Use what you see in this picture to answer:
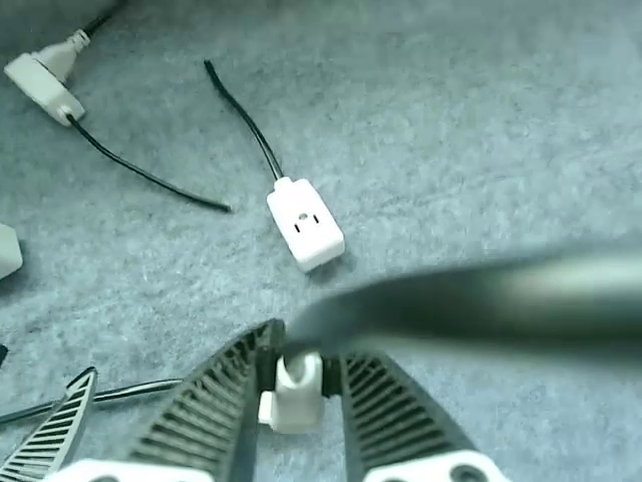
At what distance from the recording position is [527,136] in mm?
299

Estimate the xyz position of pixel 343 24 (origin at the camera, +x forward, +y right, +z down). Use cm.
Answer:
(34.1, 0.8, -16.3)

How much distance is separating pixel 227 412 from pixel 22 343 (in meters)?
0.225

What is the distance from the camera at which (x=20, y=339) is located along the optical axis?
254 millimetres

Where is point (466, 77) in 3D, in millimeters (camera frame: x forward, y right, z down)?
(319, 94, -115)

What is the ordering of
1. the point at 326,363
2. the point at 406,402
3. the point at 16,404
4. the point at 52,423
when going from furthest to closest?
the point at 16,404
the point at 52,423
the point at 326,363
the point at 406,402

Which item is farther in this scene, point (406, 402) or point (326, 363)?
point (326, 363)

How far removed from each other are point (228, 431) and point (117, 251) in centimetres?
21.9

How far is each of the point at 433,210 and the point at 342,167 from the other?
0.211ft

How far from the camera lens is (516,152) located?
29.4 centimetres

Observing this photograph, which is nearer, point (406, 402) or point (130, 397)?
point (406, 402)

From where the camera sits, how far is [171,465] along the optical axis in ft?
0.251

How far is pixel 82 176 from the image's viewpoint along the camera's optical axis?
0.962 feet

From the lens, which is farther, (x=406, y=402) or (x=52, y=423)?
(x=52, y=423)

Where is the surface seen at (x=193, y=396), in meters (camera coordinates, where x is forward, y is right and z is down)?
(0.094, -0.029, 0.032)

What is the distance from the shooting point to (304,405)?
110 millimetres

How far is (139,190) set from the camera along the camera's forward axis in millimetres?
288

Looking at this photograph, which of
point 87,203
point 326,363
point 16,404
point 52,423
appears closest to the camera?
point 326,363

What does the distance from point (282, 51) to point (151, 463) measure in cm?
31.0

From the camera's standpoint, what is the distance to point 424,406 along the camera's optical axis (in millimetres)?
91

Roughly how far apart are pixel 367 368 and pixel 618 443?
0.199m

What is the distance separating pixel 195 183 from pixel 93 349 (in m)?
0.113

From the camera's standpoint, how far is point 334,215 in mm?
279
